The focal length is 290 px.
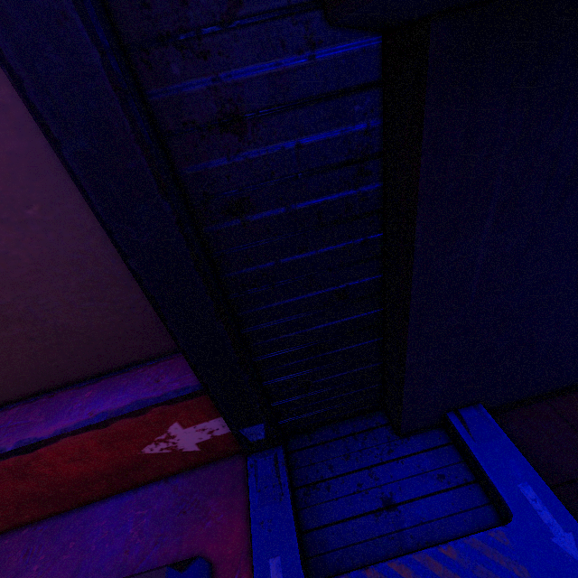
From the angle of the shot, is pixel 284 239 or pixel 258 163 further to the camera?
pixel 284 239

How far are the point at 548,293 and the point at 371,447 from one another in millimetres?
2179

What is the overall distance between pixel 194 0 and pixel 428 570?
372 cm

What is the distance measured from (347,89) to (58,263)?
242 centimetres

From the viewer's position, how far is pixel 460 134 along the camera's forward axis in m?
1.39

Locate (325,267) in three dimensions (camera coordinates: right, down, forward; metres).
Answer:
(0.27, -0.16, 2.13)

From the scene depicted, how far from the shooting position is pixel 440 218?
5.39 ft

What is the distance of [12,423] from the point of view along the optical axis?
2750 mm

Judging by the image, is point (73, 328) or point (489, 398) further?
point (489, 398)

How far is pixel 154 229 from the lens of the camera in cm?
154

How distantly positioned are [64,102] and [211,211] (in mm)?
783

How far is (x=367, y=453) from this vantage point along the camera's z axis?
3.05 meters

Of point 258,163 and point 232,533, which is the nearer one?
point 258,163

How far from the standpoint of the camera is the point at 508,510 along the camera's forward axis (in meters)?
2.32

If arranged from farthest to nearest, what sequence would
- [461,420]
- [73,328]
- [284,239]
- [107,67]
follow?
[461,420] > [73,328] > [284,239] > [107,67]

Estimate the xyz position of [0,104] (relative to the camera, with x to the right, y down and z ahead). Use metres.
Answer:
(-1.71, -1.10, 1.71)

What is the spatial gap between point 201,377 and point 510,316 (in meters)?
2.47

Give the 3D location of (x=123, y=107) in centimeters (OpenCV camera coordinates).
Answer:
(-70, -77, 122)

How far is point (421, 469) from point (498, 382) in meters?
1.14

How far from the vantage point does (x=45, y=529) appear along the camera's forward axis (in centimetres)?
314

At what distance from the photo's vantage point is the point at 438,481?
274cm

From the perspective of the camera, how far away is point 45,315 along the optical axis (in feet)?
8.24

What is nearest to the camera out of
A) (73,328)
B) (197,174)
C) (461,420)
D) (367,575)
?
(197,174)
